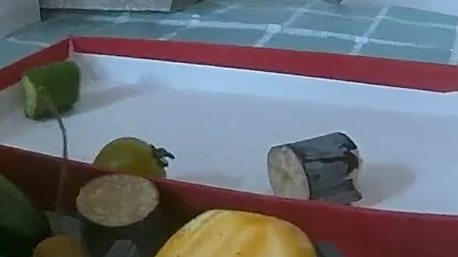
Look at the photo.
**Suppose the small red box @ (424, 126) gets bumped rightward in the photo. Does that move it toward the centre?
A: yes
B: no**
B

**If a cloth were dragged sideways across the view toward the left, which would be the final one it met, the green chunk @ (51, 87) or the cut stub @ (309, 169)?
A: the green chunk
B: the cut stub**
A

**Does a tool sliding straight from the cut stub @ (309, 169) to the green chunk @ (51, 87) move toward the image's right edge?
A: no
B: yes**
A

